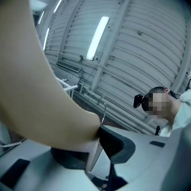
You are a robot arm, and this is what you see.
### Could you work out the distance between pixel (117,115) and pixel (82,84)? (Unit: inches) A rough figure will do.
52 inches.

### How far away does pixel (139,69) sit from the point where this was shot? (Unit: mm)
1248 millimetres.

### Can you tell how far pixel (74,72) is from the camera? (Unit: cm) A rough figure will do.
182 centimetres.

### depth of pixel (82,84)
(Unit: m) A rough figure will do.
1.72 metres.

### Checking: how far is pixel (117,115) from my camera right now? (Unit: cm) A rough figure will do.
148 centimetres.

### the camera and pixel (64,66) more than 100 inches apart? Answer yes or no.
No.

